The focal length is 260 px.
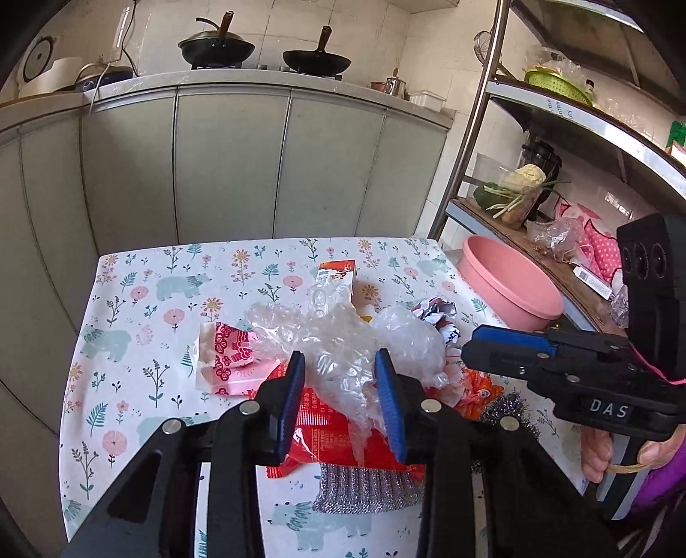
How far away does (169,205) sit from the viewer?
771mm

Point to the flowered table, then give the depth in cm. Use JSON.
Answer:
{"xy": [142, 301], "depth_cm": 22.0}

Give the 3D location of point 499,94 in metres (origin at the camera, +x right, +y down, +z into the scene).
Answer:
(0.405, -0.507, 0.442)

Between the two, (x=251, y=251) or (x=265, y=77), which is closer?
(x=251, y=251)

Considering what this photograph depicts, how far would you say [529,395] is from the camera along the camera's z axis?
0.227m

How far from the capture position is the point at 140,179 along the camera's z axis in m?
0.651

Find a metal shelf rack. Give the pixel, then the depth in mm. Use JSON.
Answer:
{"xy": [472, 129], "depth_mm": 555}

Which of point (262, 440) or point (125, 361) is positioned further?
point (125, 361)

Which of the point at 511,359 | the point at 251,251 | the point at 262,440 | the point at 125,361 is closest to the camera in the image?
the point at 262,440

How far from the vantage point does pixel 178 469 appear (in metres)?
0.049

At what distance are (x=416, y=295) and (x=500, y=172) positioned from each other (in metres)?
0.475

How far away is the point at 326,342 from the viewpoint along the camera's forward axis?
138 mm

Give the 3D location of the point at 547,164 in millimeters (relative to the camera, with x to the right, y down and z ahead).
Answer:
(623, -386, 547)

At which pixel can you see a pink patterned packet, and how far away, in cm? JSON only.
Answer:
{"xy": [227, 356], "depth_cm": 17.5}

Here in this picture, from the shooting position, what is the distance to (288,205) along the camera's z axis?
0.999 meters

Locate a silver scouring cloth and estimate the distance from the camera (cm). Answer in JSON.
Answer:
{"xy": [369, 489], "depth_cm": 13.7}

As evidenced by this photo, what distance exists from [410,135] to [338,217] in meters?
0.501

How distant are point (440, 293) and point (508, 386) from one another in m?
0.158

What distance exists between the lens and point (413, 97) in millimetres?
975

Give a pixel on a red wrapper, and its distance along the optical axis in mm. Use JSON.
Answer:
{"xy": [317, 429], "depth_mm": 132}

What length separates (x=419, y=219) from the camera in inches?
52.86

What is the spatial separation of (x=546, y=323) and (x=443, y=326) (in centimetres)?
23.6
